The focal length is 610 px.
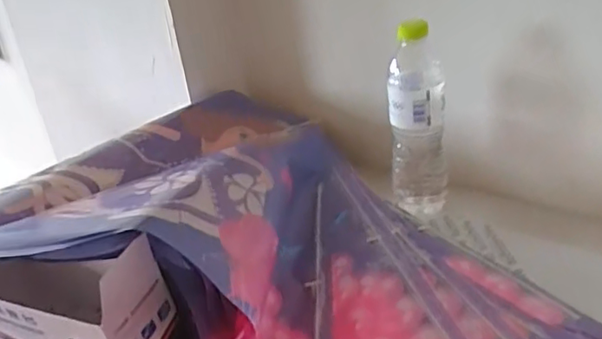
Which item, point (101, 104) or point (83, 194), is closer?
point (83, 194)

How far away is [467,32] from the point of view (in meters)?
0.91

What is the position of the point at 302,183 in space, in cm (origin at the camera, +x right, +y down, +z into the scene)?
(0.2, 1.8, 76.6)

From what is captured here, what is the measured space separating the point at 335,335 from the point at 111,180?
0.29 metres

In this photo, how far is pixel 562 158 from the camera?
724mm

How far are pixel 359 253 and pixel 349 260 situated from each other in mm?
13

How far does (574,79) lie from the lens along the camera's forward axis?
698 millimetres

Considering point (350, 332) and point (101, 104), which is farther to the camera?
point (101, 104)

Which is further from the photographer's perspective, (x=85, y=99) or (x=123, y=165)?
(x=85, y=99)

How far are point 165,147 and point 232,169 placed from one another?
127mm

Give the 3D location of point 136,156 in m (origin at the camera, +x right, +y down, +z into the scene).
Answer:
(-0.187, -0.015, 0.691)

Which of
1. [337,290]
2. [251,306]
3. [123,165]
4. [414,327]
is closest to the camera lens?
[251,306]

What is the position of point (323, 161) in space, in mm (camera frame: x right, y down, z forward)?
(28, -10, 771)

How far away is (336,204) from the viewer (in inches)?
28.76

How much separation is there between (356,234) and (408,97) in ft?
0.52

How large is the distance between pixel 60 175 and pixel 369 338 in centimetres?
35.7

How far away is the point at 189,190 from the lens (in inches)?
22.21

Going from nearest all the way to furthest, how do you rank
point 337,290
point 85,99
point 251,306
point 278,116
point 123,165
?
point 251,306
point 337,290
point 123,165
point 278,116
point 85,99

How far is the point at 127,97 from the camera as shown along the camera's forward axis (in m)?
1.50

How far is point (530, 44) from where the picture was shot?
69.3 cm

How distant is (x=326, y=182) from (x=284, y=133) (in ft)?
0.31

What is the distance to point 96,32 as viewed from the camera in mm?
1293

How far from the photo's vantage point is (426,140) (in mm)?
694
